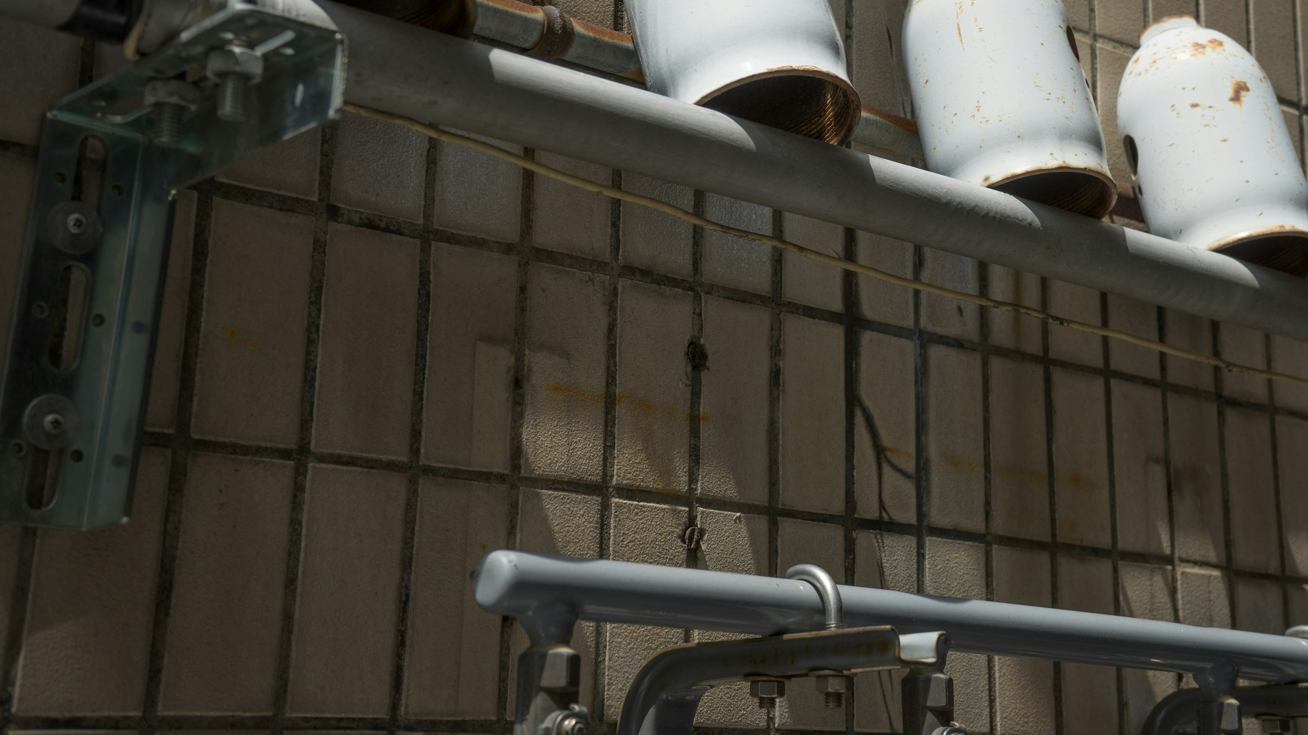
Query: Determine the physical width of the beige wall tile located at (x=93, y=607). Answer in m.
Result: around 0.071 m
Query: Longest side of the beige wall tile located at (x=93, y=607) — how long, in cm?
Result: around 12.3 cm
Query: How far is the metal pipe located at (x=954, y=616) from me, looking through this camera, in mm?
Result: around 1253 mm
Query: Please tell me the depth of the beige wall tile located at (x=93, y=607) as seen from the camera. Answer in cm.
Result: around 111.3 cm
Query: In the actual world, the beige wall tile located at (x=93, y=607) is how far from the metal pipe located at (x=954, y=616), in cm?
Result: around 40.8 cm
